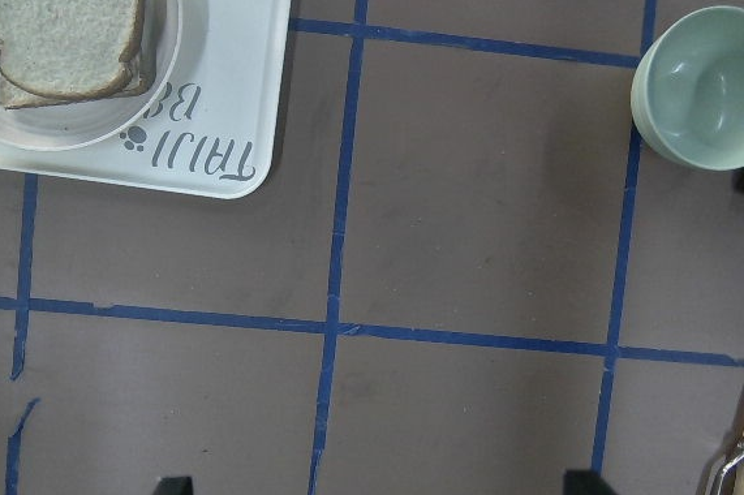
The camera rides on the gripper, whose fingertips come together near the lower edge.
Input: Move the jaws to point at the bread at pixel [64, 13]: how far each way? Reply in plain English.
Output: 197 mm to the left and 210 mm up in the tool frame.
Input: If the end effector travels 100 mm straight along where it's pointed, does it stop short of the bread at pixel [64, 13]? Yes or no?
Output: yes
